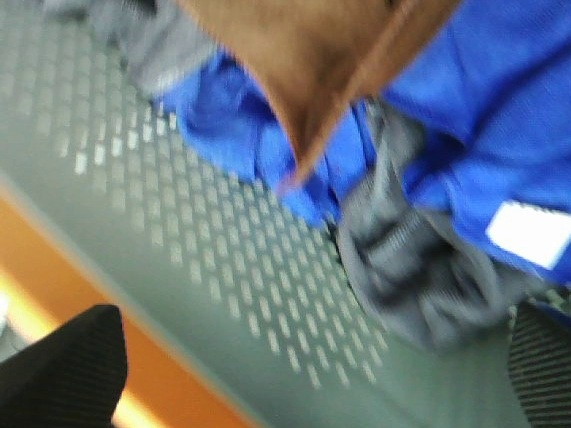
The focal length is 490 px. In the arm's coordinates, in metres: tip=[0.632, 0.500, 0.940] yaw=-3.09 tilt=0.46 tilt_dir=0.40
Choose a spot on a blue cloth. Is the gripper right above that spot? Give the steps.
Blue cloth: at (519, 111)
Going straight down, the gripper lands at: (438, 148)
Offset right in the picture ≈ 0.030 m
Offset up in the picture ≈ 0.025 m
Picture right, in the arm's axes = (cos(yaw), sin(yaw)) = (cos(-3.09), sin(-3.09)) = (-0.999, -0.052)
Picture up, in the arm's axes = (-sin(yaw), cos(yaw)) = (0.052, -0.999)
Move = offset right × picture right + offset up × picture up = 0.030 × (-0.999, -0.052) + 0.025 × (0.052, -0.999) = (-0.029, -0.027) m
Goal = tip + move = (0.632, 0.500) + (-0.029, -0.027) = (0.603, 0.473) m
Distance to move = √((-0.029)² + (-0.027)²) = 0.040 m
Lined up (within 0.02 m)? 0.040 ≥ 0.02, so no
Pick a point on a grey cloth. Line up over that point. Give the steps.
Grey cloth: at (419, 271)
Going straight down, the gripper lands at: (438, 148)
Offset right in the picture ≈ 0.002 m
Offset up in the picture ≈ -0.058 m
Picture right, in the arm's axes = (cos(yaw), sin(yaw)) = (cos(-3.09), sin(-3.09)) = (-0.999, -0.052)
Picture up, in the arm's axes = (-sin(yaw), cos(yaw)) = (0.052, -0.999)
Move = offset right × picture right + offset up × picture up = 0.002 × (-0.999, -0.052) + (-0.058) × (0.052, -0.999) = (-0.005, 0.058) m
Goal = tip + move = (0.632, 0.500) + (-0.005, 0.058) = (0.627, 0.558) m
Distance to move = √((-0.005)² + 0.058²) = 0.058 m
Lined up before moving (within 0.02 m)? 0.058 ≥ 0.02, so no
